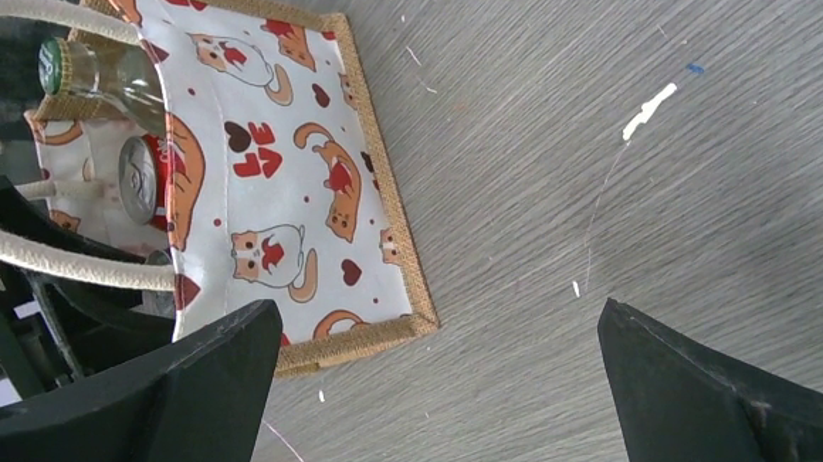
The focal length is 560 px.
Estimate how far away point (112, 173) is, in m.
0.366
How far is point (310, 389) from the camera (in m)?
0.429
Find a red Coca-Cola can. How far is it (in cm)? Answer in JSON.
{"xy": [144, 156], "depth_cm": 32.7}
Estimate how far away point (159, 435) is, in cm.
8.8
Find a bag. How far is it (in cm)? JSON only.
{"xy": [285, 210], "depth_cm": 28.2}
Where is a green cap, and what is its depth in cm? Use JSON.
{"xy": [54, 68], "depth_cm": 26.1}
